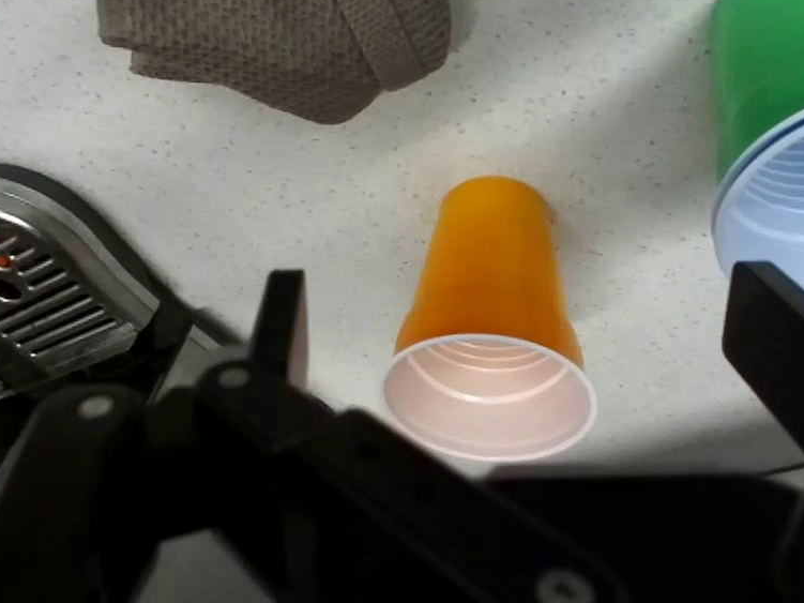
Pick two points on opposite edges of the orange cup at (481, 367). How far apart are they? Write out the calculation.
True span ≈ 12.6 cm
Edge pixels: (441, 205), (505, 460)
Span in pixels = √((505 - 441)² + (460 - 205)²) = 263 px
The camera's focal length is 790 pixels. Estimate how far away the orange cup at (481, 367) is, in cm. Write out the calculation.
Depth = focal length × true span / span in pixels = 790 × 12.6 / 263 = 37.8 cm
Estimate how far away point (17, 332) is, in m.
0.480
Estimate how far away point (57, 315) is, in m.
0.463
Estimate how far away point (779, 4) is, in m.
0.278
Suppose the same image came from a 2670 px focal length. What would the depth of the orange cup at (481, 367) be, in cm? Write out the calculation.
Depth = focal length × true span / span in pixels = 2670 × 12.6 / 263 = 127.9 cm
